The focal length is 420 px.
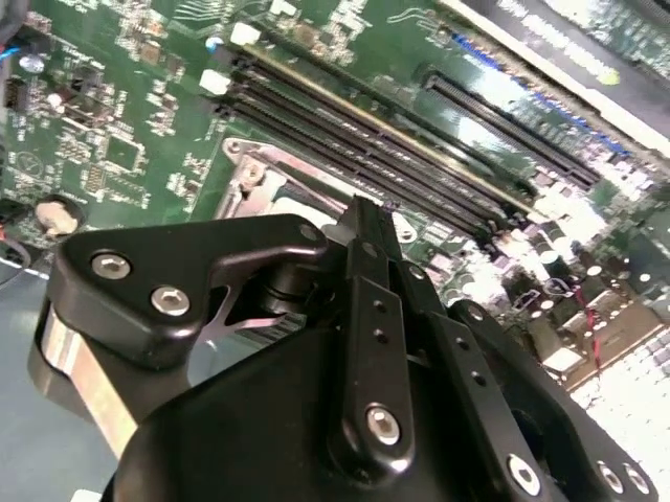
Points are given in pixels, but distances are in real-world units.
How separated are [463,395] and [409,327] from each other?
0.098 ft

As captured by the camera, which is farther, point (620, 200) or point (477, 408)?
point (620, 200)

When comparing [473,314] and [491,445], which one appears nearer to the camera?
[491,445]

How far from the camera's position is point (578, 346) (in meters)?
0.221

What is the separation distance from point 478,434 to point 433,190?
139mm

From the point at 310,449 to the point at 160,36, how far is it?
166mm

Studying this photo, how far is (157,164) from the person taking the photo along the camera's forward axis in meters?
0.195

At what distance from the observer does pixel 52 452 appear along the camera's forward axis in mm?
173

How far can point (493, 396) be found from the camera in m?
0.079

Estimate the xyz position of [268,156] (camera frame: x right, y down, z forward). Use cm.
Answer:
(-3.0, -4.2, 18.8)

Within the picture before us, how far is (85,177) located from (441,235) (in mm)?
179

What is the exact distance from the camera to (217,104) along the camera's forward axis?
0.160 metres

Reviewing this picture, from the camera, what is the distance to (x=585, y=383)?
0.702 ft

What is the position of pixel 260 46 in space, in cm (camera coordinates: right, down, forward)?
(-2.6, -7.0, 14.3)

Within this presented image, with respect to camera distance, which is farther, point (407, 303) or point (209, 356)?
point (209, 356)

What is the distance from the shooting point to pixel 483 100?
0.166 m

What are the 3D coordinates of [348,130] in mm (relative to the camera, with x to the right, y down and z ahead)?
(6, -52, 181)

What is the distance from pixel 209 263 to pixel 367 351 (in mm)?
36

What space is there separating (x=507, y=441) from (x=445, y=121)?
0.459 ft

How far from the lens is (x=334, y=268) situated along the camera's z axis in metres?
0.112

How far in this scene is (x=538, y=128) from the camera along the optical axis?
0.579 feet

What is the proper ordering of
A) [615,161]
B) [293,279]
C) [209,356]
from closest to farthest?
1. [293,279]
2. [615,161]
3. [209,356]

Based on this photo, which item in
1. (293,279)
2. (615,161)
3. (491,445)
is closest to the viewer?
(491,445)
